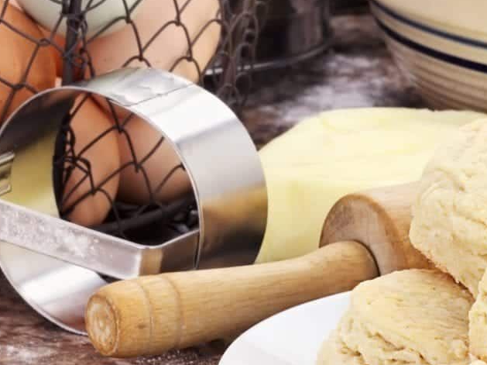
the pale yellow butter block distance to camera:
30.1 inches.
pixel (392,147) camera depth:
31.0 inches.
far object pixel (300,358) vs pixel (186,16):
Pixel (186,16).
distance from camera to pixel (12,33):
28.9 inches.
